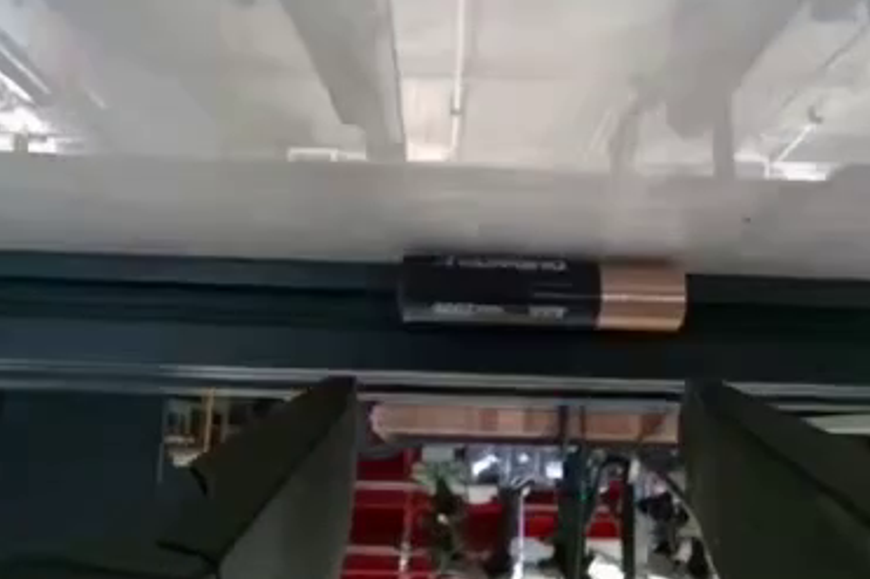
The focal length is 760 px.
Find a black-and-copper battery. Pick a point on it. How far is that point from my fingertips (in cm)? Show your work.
Where the fingertips would meet: pixel (518, 424), depth ≈ 11.0 cm
Black-and-copper battery: pixel (458, 287), depth ≈ 11.9 cm
Forward = object depth − fingertip depth = 11.9 − 11.0 = 0.9 cm
Right of the fingertips ≈ -0.8 cm
Down from the fingertips ≈ -2.0 cm
Straight-line distance = √(forward² + right² + down²) = √(0.9² + (-0.8)² + (-2.0)²) = 2.3 cm
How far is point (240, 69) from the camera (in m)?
0.07
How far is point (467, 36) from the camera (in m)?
0.07
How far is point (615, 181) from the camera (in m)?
0.09
